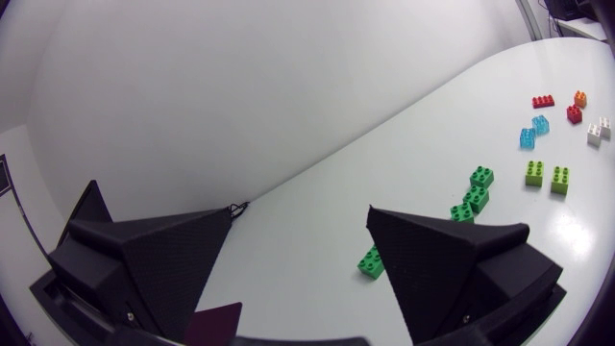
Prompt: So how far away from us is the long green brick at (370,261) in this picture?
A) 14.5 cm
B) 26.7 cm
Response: B) 26.7 cm

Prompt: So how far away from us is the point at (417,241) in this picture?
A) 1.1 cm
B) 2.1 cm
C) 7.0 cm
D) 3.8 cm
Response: C) 7.0 cm

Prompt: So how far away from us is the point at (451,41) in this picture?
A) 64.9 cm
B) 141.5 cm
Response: A) 64.9 cm

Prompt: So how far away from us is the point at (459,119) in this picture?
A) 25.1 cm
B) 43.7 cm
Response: B) 43.7 cm

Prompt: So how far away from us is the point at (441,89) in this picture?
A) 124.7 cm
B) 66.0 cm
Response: B) 66.0 cm

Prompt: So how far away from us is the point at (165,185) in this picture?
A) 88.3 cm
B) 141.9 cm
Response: A) 88.3 cm

